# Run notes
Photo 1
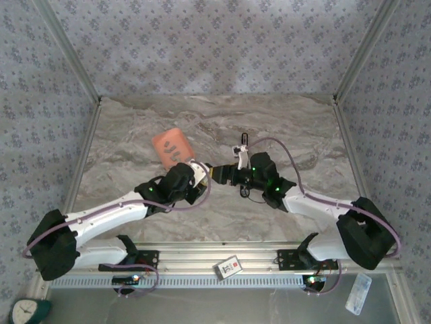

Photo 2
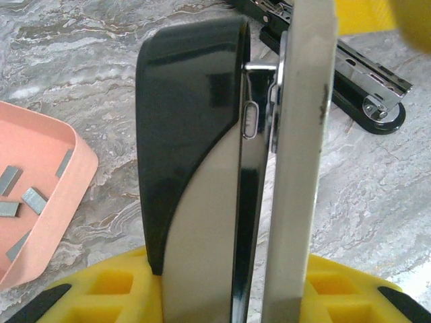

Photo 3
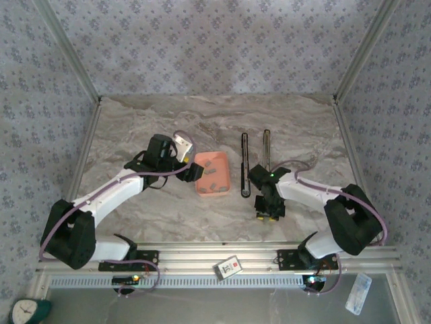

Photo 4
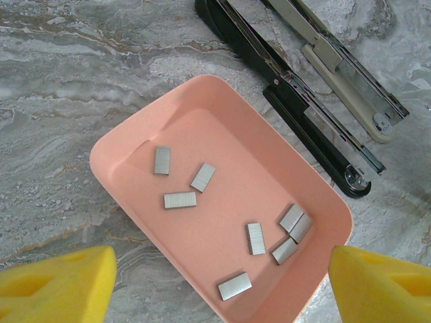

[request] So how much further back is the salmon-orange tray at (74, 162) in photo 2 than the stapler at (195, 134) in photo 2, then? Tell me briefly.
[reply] The salmon-orange tray at (74, 162) in photo 2 is farther by 13.7 cm.
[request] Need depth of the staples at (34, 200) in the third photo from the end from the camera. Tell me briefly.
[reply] Estimated at 22.7 cm.
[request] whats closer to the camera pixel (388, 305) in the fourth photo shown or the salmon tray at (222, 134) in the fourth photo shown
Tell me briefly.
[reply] Pixel (388, 305) in the fourth photo shown.
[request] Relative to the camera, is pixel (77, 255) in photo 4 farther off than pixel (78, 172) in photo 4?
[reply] no
